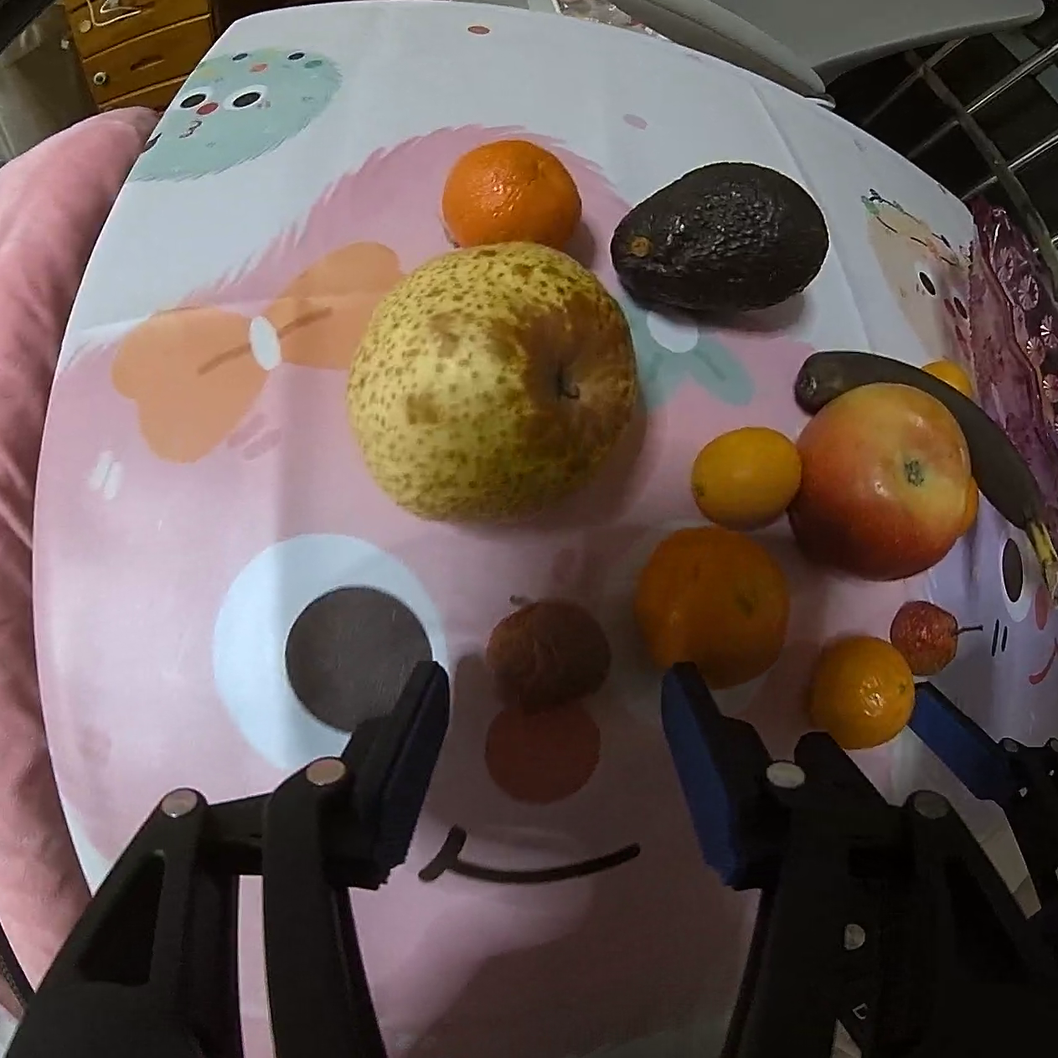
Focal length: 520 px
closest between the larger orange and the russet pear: The russet pear
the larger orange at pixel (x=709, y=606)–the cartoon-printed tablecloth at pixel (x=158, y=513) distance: 15.6 centimeters
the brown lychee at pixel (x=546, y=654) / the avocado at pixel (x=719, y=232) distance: 13.3 centimeters
